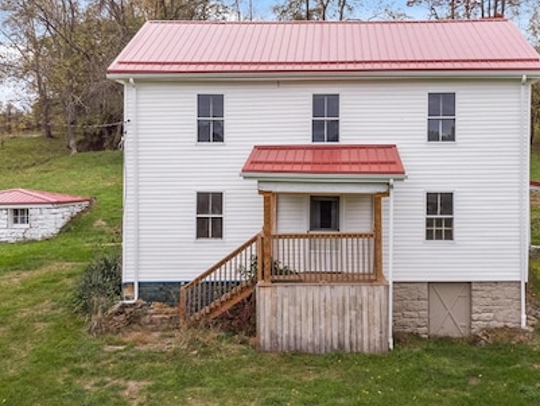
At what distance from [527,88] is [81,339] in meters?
11.5

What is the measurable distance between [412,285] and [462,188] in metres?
2.60

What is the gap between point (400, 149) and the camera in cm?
1083

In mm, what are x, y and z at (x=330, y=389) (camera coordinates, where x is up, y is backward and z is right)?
(-3344, -8539, 1116)

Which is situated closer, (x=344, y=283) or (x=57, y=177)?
(x=344, y=283)

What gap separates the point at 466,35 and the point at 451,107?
2.73m

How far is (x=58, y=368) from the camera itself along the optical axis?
976cm

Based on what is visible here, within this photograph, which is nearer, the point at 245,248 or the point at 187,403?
the point at 187,403

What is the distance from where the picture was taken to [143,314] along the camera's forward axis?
11683 mm

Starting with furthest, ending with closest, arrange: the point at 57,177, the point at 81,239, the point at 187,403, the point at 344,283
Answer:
the point at 57,177, the point at 81,239, the point at 344,283, the point at 187,403

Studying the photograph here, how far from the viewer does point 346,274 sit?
1038 cm

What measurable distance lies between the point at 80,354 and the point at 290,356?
14.1 ft

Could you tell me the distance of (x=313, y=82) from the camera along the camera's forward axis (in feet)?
36.5

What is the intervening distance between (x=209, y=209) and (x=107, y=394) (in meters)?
4.48

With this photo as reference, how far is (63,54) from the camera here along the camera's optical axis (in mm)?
31489

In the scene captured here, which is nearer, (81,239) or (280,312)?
(280,312)

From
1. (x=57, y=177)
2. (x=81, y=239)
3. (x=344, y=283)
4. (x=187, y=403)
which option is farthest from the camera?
(x=57, y=177)

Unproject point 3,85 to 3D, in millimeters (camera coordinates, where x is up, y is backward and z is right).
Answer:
(7502, -31926, -16758)

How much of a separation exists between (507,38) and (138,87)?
9.35m

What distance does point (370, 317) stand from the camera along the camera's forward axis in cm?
982

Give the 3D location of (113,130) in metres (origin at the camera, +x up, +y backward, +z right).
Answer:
(5.41, -36.18, -11.35)

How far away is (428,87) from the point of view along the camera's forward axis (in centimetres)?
1064

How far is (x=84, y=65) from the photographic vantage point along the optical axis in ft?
102
